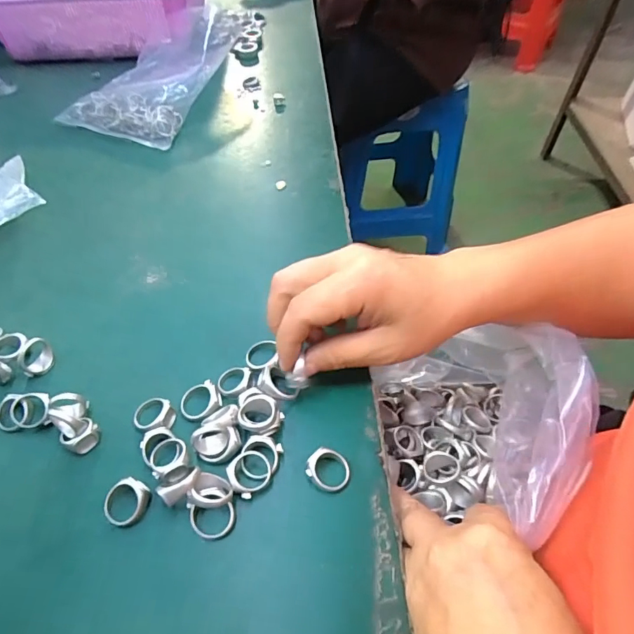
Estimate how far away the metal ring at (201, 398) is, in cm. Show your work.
Edge pixels: (181, 415), (217, 389)
True span ≈ 2.8 cm
Apparent span = √((217 - 181)² + (415 - 389)²) = 44 px
Focal length ≈ 450 px
Distance = focal length × true span / apparent span = 450 × 2.8 / 44 = 28.6 cm
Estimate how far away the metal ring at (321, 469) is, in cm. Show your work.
Edge pixels: (327, 448), (327, 493)
True span ≈ 2.5 cm
Apparent span = 493 - 448 = 45 px
Distance = focal length × true span / apparent span = 450 × 2.5 / 45 = 25.0 cm
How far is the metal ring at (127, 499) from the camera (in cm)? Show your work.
Edge pixels: (127, 477), (127, 528)
True span ≈ 2.8 cm
Apparent span = 528 - 477 = 51 px
Distance = focal length × true span / apparent span = 450 × 2.8 / 51 = 24.7 cm
